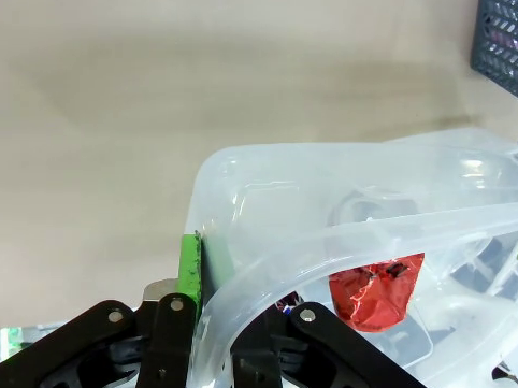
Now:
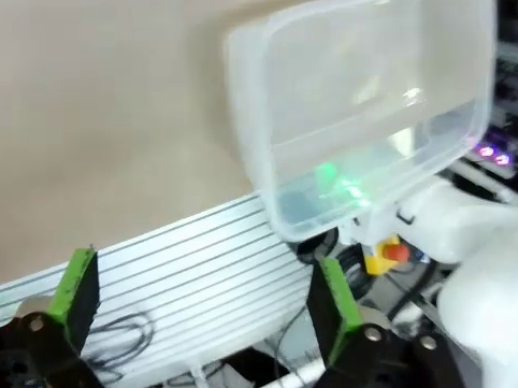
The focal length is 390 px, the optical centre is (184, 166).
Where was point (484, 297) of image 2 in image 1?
[454, 369]
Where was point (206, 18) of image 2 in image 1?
[339, 139]
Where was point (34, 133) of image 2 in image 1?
[178, 209]
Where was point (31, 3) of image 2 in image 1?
[216, 100]
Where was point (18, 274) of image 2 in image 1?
hidden
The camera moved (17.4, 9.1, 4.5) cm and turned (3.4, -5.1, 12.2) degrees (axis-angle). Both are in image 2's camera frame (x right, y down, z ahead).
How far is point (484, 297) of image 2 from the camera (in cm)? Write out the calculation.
Match in image 1: (454, 369)
Lens distortion: too large to triangulate
Depth ≈ 35.7 cm
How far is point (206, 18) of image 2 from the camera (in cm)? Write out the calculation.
Match in image 1: (339, 139)
Lens distortion: too large to triangulate
Depth ≈ 34.1 cm
